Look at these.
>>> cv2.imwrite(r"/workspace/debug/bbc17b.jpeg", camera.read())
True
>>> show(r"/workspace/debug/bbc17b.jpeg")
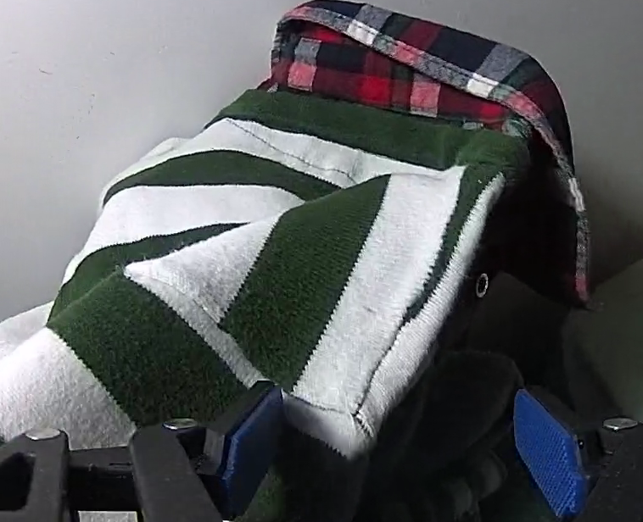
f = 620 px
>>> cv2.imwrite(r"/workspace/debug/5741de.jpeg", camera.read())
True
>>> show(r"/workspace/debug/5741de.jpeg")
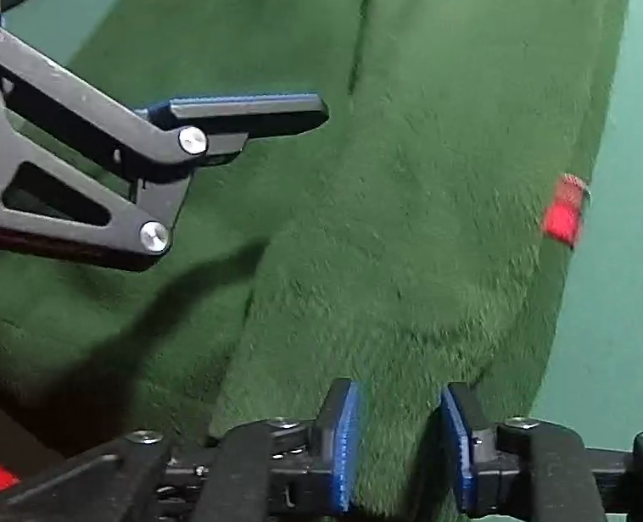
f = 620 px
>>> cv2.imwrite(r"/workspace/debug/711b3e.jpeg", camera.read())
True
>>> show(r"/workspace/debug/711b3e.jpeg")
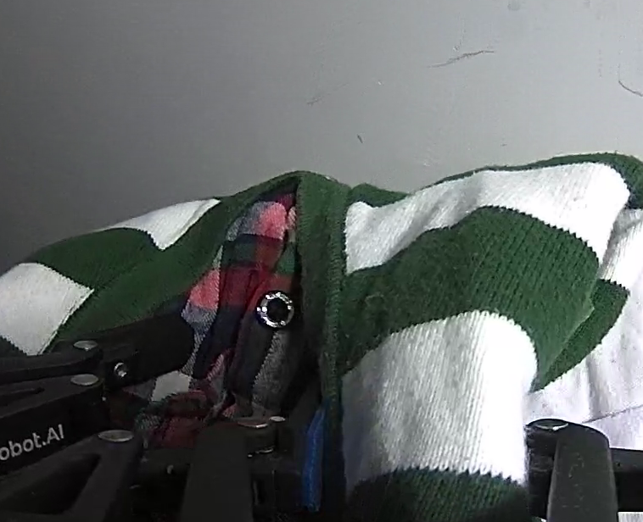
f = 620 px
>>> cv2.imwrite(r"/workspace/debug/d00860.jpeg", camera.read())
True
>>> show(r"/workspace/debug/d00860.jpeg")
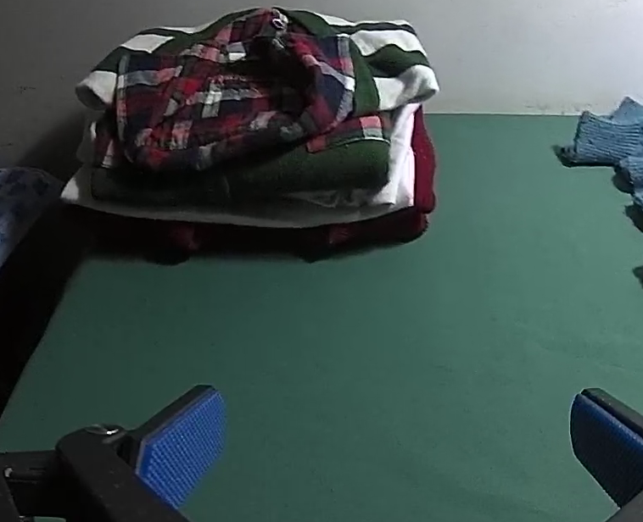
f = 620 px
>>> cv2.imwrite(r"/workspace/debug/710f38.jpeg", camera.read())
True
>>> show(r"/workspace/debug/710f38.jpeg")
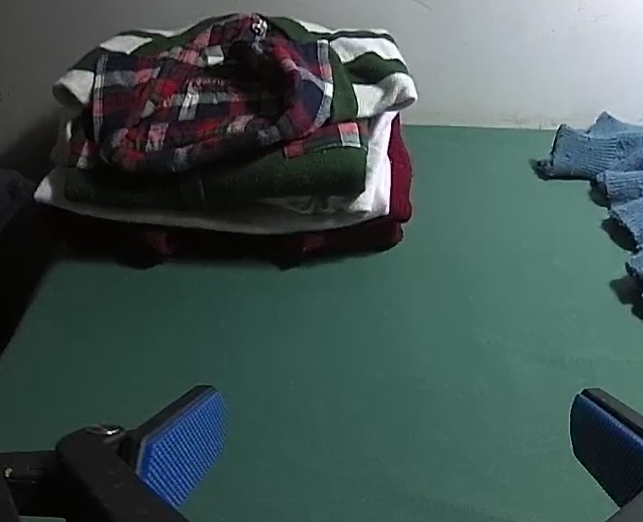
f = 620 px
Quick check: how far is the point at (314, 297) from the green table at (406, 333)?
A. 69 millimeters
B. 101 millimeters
A
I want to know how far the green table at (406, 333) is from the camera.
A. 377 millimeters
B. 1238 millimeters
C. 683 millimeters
A
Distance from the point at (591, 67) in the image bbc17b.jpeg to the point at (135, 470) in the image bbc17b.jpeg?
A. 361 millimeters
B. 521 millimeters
A
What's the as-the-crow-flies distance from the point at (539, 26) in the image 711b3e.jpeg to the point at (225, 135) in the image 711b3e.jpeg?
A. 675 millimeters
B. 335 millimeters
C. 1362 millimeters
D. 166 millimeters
D
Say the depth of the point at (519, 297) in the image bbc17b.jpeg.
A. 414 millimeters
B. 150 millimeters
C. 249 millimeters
A
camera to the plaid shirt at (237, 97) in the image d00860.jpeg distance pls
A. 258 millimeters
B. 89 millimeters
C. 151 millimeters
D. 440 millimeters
D
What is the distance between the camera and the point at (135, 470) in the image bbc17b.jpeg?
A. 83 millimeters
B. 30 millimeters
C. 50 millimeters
A
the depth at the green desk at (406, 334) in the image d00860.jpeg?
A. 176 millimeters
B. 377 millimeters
B
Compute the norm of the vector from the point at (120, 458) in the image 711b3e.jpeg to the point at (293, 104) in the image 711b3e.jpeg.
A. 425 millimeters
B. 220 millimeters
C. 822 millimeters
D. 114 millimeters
B
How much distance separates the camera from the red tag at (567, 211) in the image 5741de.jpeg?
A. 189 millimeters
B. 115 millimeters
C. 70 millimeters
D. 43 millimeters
A
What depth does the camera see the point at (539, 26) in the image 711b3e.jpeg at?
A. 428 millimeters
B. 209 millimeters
B
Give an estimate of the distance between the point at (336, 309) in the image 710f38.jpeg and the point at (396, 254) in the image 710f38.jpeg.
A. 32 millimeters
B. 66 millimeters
B
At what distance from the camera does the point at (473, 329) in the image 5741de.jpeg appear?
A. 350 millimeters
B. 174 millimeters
B
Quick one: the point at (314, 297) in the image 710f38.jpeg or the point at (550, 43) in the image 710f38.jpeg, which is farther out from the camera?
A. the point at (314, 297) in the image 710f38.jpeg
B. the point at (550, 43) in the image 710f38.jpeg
B
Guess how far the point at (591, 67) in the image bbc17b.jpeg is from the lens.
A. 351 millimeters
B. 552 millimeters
A
